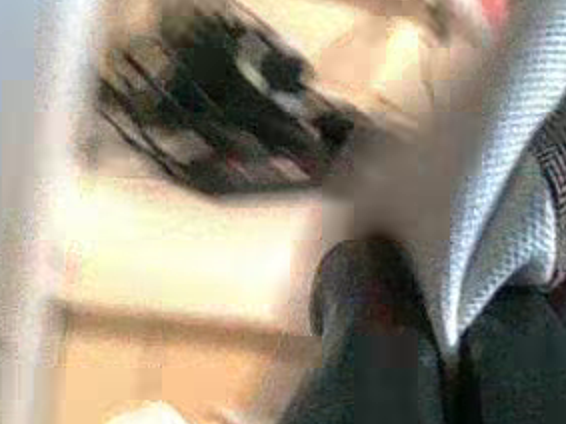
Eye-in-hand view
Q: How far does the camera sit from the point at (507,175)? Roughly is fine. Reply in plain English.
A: It's roughly 3 inches from the lens.
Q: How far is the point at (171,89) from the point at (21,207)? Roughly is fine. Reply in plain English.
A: approx 22 inches
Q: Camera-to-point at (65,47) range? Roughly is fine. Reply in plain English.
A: Its depth is about 9 inches.
